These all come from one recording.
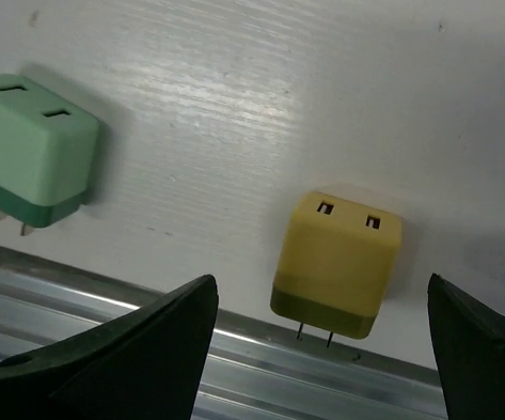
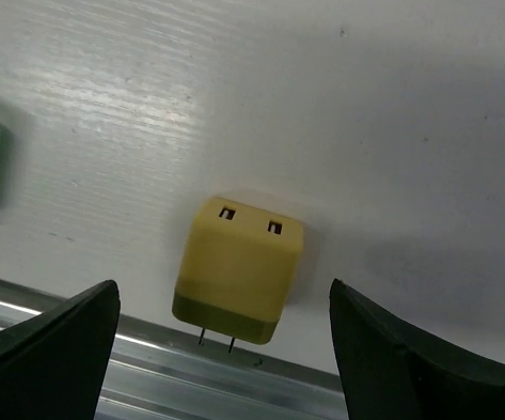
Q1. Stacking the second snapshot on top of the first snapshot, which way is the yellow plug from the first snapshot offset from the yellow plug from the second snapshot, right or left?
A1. right

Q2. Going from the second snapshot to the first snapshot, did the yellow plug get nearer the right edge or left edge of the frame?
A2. right edge

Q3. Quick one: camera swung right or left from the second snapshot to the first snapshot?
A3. left

